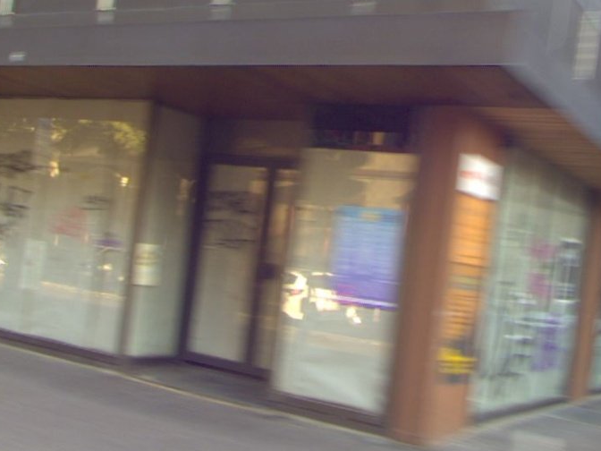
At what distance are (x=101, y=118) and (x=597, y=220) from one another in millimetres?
6505

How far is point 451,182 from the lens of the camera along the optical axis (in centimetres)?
738

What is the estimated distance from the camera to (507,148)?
813cm

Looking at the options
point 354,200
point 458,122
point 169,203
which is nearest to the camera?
point 458,122

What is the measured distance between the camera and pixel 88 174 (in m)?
9.53

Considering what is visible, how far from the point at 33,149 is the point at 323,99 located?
13.0 ft

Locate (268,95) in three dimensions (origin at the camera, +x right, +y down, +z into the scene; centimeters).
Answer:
(-29, -112, 799)

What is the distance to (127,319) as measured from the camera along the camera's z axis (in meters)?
9.00

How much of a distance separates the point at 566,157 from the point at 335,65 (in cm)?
368

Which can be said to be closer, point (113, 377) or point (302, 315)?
point (302, 315)

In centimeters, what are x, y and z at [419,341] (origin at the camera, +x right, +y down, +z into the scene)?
(100, 94, 736)

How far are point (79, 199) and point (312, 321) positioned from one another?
3.19 metres

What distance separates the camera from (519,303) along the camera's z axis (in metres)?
9.20

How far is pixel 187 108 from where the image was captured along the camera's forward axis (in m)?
9.43

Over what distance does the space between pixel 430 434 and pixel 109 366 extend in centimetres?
357

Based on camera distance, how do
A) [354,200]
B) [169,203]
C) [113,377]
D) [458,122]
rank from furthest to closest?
[169,203], [113,377], [354,200], [458,122]

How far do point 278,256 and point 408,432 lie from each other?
8.91 feet

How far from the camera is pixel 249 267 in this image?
960 centimetres

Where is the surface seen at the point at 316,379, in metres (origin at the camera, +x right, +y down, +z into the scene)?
(0.14, 1.34, 7.91)

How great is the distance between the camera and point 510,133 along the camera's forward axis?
8242 mm

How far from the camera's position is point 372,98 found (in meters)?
7.55

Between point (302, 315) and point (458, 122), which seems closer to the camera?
point (458, 122)

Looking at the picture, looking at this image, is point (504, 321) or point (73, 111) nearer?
point (504, 321)
